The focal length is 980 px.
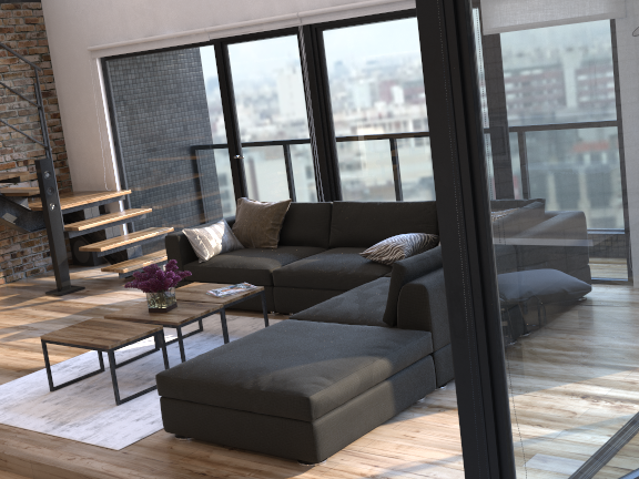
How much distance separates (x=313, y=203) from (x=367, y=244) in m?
0.65

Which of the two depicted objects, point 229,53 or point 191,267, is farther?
point 229,53

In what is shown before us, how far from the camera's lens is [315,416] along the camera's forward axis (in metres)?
4.28

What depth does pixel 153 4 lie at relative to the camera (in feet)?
29.1

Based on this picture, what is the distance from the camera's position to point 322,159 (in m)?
8.09

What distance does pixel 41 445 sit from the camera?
16.6 feet

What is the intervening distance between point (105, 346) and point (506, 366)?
2893 millimetres

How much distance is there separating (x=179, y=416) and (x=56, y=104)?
598cm

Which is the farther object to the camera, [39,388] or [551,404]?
[39,388]

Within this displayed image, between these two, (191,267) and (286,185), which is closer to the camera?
(191,267)

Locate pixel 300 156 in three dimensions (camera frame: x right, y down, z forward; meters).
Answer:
(-0.16, -0.70, 8.30)

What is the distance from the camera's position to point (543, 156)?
9.72 ft

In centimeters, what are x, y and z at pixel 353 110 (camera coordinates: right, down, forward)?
(27, -103, 785)

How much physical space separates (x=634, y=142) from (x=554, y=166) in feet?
0.84

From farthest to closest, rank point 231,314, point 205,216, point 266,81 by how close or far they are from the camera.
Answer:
point 205,216
point 266,81
point 231,314

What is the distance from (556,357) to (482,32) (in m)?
1.04

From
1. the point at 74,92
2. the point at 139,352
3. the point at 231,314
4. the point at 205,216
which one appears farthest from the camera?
the point at 74,92

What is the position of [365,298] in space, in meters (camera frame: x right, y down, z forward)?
(0.27, 0.34, 5.67)

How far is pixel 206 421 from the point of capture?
4.70m

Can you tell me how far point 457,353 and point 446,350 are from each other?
188 cm

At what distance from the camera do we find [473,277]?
317 cm

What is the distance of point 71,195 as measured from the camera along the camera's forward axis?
9.78 m

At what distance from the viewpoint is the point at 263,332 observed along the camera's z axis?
5.28 metres
